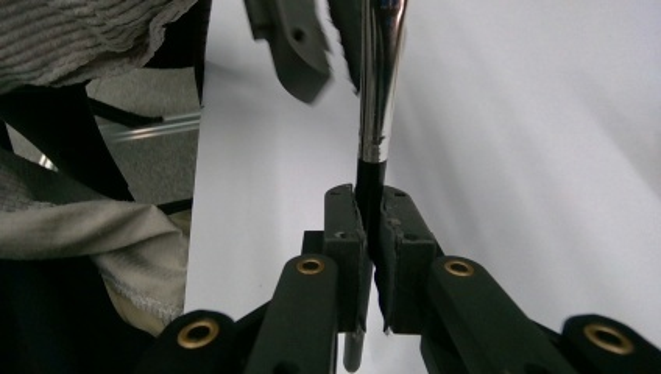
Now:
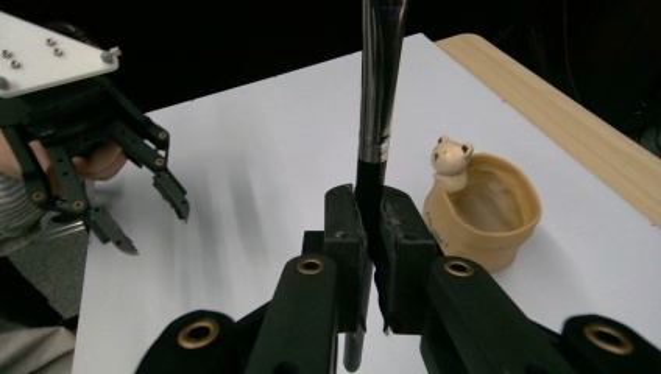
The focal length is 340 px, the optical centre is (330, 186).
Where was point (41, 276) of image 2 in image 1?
hidden
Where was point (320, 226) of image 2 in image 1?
[508, 127]
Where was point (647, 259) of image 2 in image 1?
out of view
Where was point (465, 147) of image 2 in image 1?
out of view
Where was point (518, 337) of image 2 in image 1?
on the gripper
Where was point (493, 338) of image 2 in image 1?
on the gripper
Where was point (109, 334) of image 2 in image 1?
[230, 213]
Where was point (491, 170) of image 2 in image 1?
out of view
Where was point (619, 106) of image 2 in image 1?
out of view
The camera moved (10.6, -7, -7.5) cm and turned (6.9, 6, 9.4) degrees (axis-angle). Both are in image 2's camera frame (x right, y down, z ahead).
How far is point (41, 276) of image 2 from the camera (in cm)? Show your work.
Match in image 1: hidden, so can't triangulate
Depth by eye ~ 105.1 cm
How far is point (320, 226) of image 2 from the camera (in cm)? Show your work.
Match in image 1: (508, 127)
Lens distortion: small
Without the rotation = (508, 127) rotated by (-6.9, -6, -9.4) degrees = (455, 146)
Parallax in x = 455 - 320 = 135 px
Pixels from centre = 455 - 330 = 125 px
Depth = (focal length * move right - pixels from centre * move ahead) / parallax = (340 * 10.6 - 125 * (-7.5)) / 135 = (3604 - (-937.5)) / 135 = 4541.5 / 135 = 33.6 cm
